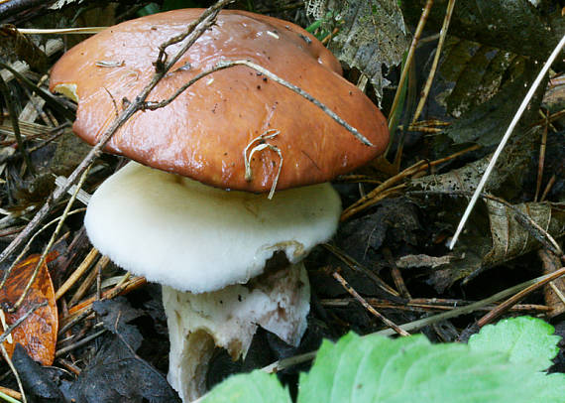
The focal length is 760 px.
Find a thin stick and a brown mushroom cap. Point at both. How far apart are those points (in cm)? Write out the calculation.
Thin stick: at (271, 76), depth ≈ 16.1 cm
Brown mushroom cap: at (223, 101), depth ≈ 17.7 cm
Offset across the image ≈ 1.2 cm
Depth offset = 17.7 − 16.1 = 1.6 cm
Straight-line distance = √(offset across the image² + depth offset²) = √(1.2² + 1.6²) = 2.0 cm
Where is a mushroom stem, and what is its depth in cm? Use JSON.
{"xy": [231, 322], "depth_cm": 21.3}
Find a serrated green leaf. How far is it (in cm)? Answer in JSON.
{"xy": [519, 341], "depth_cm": 16.6}
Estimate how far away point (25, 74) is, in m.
0.30
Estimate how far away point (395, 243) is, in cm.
25.9
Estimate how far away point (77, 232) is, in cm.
27.3
